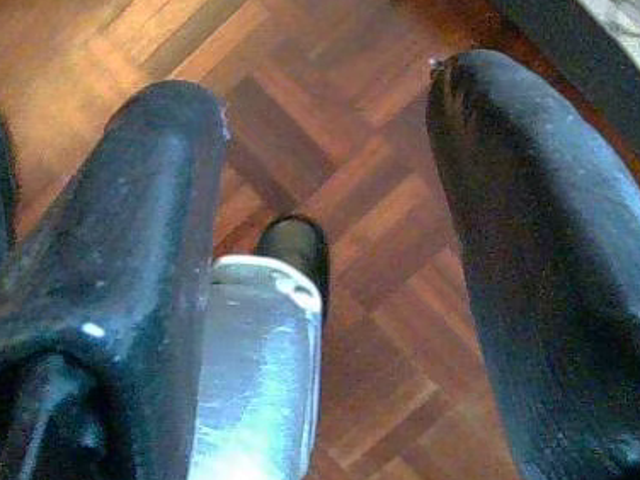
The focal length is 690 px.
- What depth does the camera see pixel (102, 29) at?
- That's 0.636 meters.
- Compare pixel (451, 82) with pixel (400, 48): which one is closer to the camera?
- Pixel (451, 82) is closer to the camera.
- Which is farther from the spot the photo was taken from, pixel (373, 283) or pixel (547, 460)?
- Pixel (373, 283) is the farther one.
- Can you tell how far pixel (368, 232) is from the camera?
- It's about 0.679 meters away.
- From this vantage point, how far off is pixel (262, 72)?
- Roughly 0.647 meters from the viewpoint.
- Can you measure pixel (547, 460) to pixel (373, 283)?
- Roughly 0.619 meters in a straight line.
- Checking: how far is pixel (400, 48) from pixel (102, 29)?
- roughly 0.288 meters
